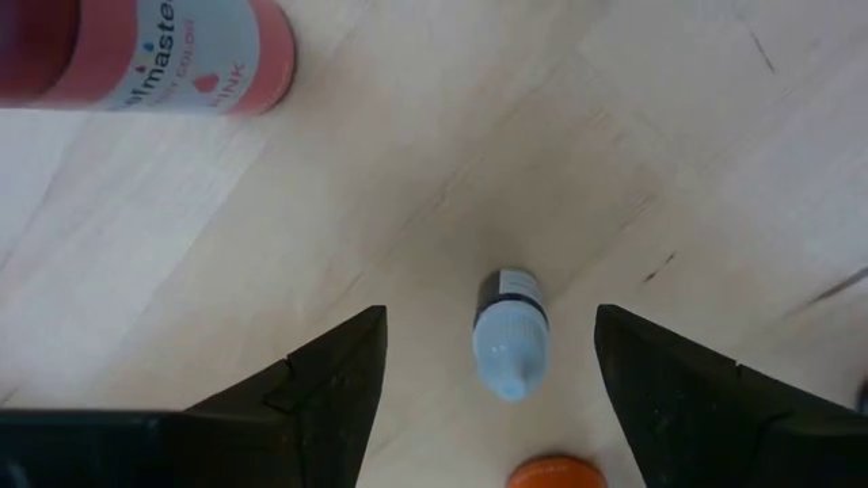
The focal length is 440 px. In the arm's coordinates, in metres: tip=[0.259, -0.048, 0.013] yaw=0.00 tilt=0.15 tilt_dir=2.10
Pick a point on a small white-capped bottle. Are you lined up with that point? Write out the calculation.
Small white-capped bottle: pixel (511, 332)
Going straight down, the gripper lands at: (478, 325)
Offset right in the image ≈ 0.008 m
Offset up in the image ≈ 0.001 m
Image right, in the arm's axes = (cos(yaw), sin(yaw)) = (cos(0.00), sin(0.00)) = (1.000, 0.000)
Image up, in the arm's axes = (-sin(yaw), cos(yaw)) = (0.000, 1.000)
Move = offset right × image right + offset up × image up = 0.008 × (1.000, 0.000) + 0.001 × (0.000, 1.000) = (0.008, 0.001) m
Goal = tip + move = (0.259, -0.048) + (0.008, 0.001) = (0.267, -0.047) m
Distance to move = √(0.008² + 0.001²) = 0.008 m
Lined up (within 0.02 m)? 0.008 < 0.02, so yes
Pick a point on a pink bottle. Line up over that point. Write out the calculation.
Pink bottle: pixel (149, 54)
Going straight down, the gripper lands at: (478, 325)
Offset right in the image ≈ -0.055 m
Offset up in the image ≈ 0.058 m
Image right, in the arm's axes = (cos(yaw), sin(yaw)) = (cos(0.00), sin(0.00)) = (1.000, 0.000)
Image up, in the arm's axes = (-sin(yaw), cos(yaw)) = (0.000, 1.000)
Move = offset right × image right + offset up × image up = -0.055 × (1.000, 0.000) + 0.058 × (0.000, 1.000) = (-0.055, 0.058) m
Goal = tip + move = (0.259, -0.048) + (-0.055, 0.058) = (0.204, 0.010) m
Distance to move = √((-0.055)² + 0.058²) = 0.080 m
Lined up to begin with (within 0.02 m)? 0.080 ≥ 0.02, so no
